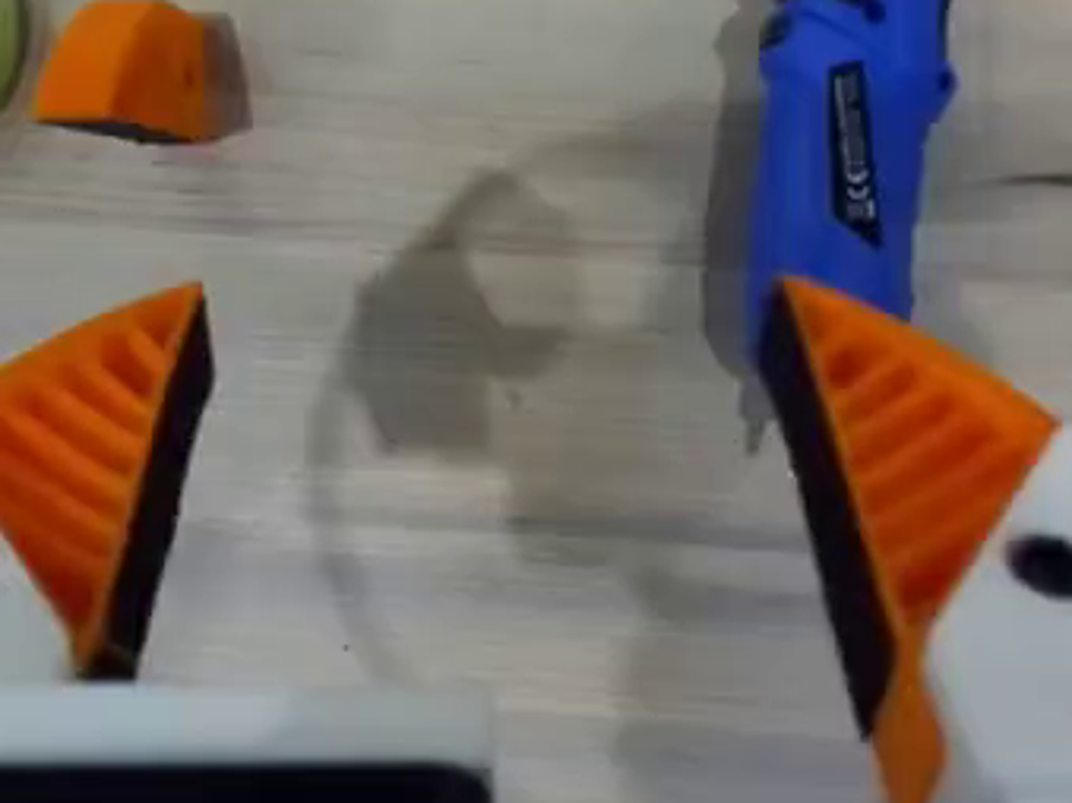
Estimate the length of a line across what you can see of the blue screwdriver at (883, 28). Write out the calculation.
Real size ≈ 4.9 cm
Edge pixels: (768, 21), (947, 33)
Size in the image = √((947 - 768)² + (33 - 21)²) = 179 px
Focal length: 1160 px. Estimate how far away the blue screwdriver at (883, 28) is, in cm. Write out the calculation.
Distance from the camera = focal length · real size / size in the image = 1160 · 4.9 / 179 = 31.8 cm
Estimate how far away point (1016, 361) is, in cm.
36.0
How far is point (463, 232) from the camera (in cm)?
36.8
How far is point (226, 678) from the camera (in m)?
0.38
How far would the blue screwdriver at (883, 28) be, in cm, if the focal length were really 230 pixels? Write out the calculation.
Distance from the camera = focal length · real size / size in the image = 230 · 4.9 / 179 = 6.3 cm
